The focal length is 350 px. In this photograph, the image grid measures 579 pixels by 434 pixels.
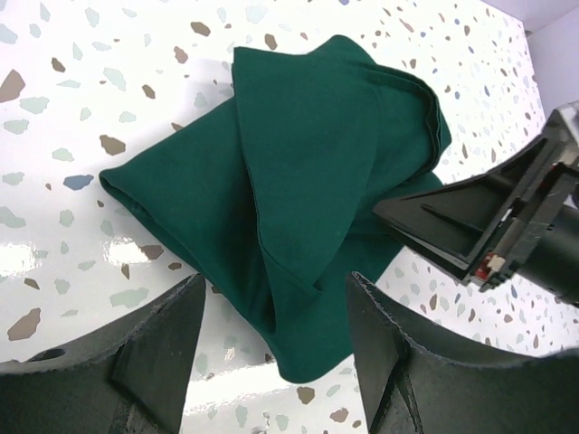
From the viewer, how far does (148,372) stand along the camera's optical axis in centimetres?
8.7

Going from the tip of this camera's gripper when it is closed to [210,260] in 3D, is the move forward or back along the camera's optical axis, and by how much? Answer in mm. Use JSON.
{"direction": "forward", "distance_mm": 85}

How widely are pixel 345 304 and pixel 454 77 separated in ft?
1.432

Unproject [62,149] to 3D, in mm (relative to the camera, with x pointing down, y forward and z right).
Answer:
(-52, 256, -171)

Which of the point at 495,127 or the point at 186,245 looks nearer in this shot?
the point at 186,245

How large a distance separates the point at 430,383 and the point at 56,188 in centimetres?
27.5

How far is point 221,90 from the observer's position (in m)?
0.332

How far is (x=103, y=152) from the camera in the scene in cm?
27.0

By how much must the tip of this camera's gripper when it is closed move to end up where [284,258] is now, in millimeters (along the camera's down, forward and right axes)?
(0, 76, 1)

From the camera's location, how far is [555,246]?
0.711 feet

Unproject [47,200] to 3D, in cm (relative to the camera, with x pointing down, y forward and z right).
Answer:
(-1.4, 24.5, -17.4)

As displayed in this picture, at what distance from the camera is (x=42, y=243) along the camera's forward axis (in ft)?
0.785

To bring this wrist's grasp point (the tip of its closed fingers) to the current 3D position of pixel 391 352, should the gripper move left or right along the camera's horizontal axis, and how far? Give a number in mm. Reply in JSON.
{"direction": "right", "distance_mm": 31}

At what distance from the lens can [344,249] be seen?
0.306 m

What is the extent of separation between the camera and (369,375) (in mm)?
108

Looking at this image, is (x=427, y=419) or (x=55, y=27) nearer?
(x=427, y=419)

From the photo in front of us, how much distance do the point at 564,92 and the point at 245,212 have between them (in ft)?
2.529

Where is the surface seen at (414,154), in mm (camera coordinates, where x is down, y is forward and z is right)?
(-61, 328, 111)

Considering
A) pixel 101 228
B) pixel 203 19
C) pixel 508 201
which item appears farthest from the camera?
pixel 203 19

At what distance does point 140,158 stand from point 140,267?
8.3cm

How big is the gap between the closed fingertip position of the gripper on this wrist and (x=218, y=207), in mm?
107

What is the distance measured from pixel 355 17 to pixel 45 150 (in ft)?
1.267

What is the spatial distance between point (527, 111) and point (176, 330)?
0.745 meters

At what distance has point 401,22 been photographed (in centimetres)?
49.8

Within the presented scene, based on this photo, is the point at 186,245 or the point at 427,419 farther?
the point at 186,245

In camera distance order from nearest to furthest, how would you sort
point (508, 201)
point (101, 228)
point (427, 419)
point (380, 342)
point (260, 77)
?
point (427, 419)
point (380, 342)
point (508, 201)
point (101, 228)
point (260, 77)

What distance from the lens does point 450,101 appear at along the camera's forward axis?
521 mm
